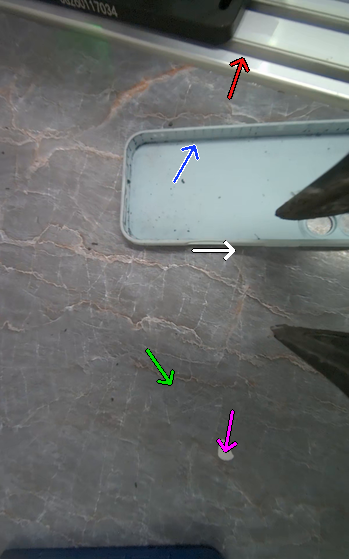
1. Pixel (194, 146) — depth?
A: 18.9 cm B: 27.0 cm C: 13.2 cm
C
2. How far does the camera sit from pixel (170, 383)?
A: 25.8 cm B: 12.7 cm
B
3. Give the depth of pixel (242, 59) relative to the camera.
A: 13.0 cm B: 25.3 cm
A
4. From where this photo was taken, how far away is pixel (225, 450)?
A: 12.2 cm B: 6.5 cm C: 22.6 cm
A
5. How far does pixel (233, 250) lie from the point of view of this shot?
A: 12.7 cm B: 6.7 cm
A
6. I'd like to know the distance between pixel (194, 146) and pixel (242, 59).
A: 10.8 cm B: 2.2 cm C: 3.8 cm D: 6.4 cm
D
